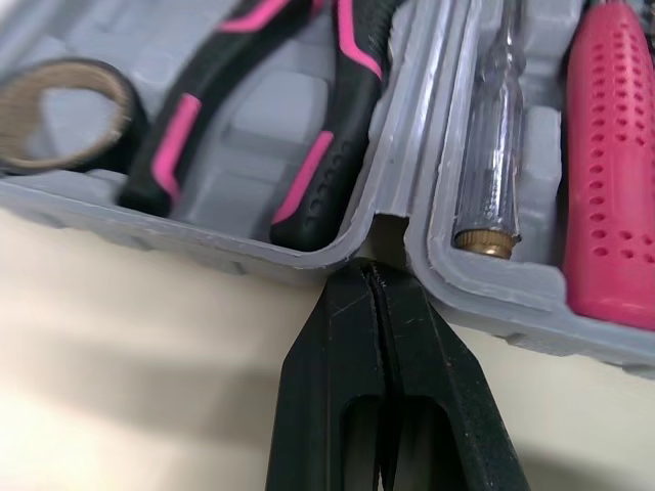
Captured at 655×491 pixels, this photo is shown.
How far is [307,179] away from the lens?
0.10 meters

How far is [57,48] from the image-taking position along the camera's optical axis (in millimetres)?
126

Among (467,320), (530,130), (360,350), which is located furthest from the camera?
(530,130)

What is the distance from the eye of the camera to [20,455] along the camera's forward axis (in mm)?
87

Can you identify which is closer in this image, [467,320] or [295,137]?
[467,320]

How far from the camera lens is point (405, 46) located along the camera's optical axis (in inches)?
4.42

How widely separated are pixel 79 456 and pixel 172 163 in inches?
2.74

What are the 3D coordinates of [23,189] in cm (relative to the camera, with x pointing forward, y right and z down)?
(9.5, -7.2, -1.2)

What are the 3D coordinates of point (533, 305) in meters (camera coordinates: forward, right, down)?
(0.080, 0.041, 0.013)

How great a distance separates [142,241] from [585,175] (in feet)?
0.35

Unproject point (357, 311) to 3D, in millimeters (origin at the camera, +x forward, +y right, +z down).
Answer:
(72, 5, 12)

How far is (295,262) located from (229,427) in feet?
0.13

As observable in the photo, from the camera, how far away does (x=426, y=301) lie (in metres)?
0.08

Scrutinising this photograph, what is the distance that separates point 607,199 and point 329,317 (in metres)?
0.07

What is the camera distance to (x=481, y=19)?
0.394ft

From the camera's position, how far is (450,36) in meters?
0.12

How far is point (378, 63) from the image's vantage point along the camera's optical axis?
0.11 metres

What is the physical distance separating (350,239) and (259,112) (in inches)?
2.10

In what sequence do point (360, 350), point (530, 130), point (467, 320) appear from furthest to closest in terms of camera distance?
point (530, 130)
point (467, 320)
point (360, 350)

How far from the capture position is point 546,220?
0.323 ft

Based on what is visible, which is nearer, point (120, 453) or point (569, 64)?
point (120, 453)

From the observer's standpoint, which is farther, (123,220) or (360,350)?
(123,220)

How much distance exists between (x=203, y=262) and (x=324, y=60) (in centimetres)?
7.2
